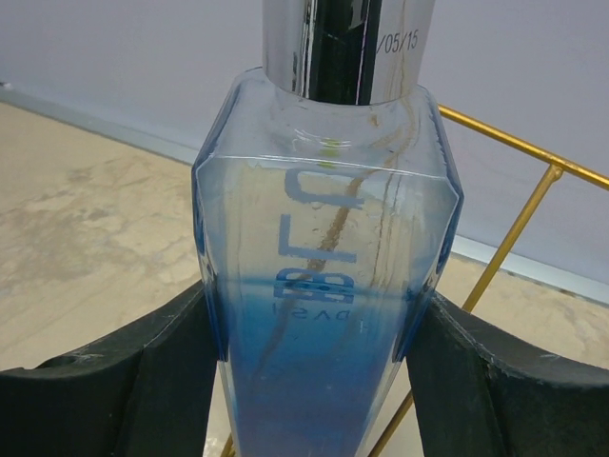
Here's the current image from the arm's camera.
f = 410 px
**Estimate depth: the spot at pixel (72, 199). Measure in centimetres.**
About 45.2 centimetres.

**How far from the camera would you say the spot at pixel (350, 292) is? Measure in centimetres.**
About 10.0 centimetres.

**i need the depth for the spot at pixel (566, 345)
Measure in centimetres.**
About 34.2 centimetres.

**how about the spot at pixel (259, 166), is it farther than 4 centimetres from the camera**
Yes.

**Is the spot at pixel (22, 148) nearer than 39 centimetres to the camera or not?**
No.

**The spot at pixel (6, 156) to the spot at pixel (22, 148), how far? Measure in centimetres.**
About 2.0 centimetres.

